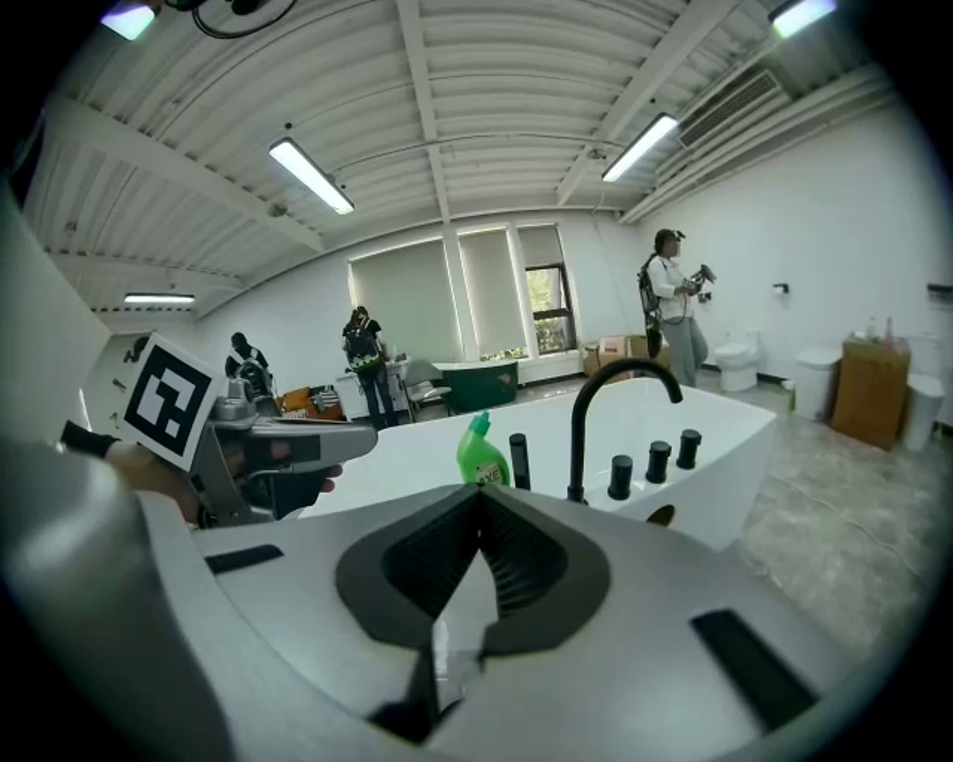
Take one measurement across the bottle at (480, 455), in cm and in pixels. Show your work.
Actual size: about 6.5 cm
Endpoints: (459, 464), (498, 448)
Apparent size = sqrt((498 - 459)^2 + (464 - 448)^2) = 42 px
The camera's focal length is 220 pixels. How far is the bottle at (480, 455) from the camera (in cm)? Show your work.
Distance = focal length * actual size / apparent size = 220 * 6.5 / 42 = 34.0 cm
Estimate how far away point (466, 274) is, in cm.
316.7
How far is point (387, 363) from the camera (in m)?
2.717
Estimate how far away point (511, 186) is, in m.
2.463
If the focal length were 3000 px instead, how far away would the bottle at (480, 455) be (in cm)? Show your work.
Distance = focal length * actual size / apparent size = 3000 * 6.5 / 42 = 464.3 cm
